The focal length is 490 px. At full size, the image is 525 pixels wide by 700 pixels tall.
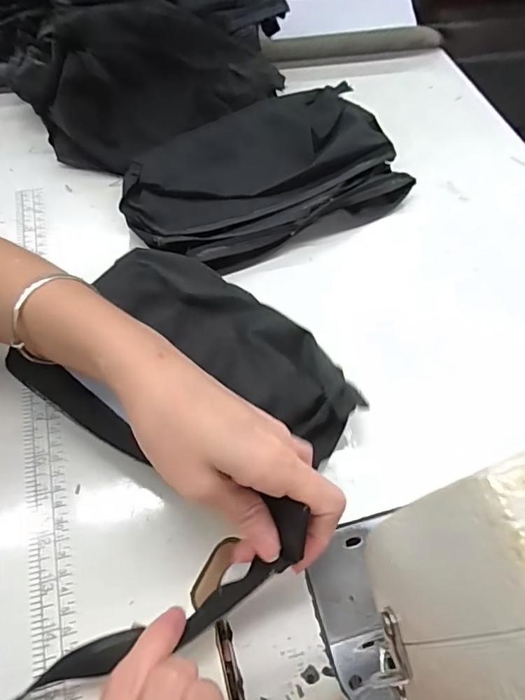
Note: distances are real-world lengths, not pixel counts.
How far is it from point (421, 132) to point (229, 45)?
21.4 cm

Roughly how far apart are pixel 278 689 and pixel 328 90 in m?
0.495

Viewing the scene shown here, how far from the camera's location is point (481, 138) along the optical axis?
524 mm

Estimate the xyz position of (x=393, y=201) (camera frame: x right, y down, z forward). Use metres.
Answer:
(0.121, -0.136, 0.449)

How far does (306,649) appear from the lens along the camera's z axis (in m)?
0.261

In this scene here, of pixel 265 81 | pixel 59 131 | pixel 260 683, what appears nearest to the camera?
pixel 260 683

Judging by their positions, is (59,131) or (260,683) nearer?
(260,683)

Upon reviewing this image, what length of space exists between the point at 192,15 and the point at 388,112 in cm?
21.8

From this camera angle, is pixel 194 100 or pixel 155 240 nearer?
pixel 155 240

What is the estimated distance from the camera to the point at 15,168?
465mm

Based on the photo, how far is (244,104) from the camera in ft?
1.602

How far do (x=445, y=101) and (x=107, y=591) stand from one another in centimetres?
59.0

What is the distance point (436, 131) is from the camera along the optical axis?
0.518m

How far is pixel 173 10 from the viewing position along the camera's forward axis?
0.470 meters

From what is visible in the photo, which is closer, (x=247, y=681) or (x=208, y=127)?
(x=247, y=681)

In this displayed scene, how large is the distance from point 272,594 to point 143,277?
0.218 meters

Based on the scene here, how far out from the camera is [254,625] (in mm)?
265

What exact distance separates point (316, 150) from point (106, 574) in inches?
15.23

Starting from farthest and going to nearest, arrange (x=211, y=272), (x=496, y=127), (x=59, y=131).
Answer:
(x=496, y=127) > (x=59, y=131) > (x=211, y=272)

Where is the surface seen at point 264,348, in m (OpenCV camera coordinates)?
(0.001, -0.001, 0.317)

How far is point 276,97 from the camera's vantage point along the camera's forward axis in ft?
1.613

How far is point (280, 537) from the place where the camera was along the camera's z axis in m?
0.241

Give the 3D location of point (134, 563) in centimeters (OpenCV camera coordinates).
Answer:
(-7.4, 12.3, 28.1)
